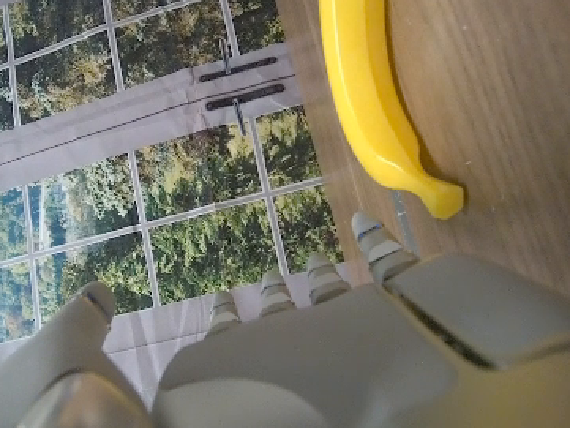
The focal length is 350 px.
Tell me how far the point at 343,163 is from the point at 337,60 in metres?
0.182

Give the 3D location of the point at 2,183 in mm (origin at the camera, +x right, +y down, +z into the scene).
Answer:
(-485, -49, 519)

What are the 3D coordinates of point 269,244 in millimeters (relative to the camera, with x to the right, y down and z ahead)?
(-28, 42, 531)

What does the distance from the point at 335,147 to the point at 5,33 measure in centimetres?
63.5

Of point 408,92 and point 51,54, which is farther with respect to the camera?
point 51,54

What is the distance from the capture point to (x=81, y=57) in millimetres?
559

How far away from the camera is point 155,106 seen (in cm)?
54.8

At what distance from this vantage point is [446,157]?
0.198m

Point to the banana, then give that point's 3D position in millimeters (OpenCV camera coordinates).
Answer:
(368, 70), at (46, -77, 221)

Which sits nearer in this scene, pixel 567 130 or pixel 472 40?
pixel 567 130

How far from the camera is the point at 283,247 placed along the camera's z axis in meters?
0.532

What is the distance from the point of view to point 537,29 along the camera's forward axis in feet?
0.423

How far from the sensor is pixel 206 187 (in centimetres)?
53.4

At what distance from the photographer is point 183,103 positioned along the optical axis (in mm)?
550

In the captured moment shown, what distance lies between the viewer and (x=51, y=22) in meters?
0.569

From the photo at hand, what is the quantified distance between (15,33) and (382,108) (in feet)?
2.283

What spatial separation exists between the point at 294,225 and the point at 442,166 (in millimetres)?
343

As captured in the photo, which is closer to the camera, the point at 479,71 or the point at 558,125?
the point at 558,125
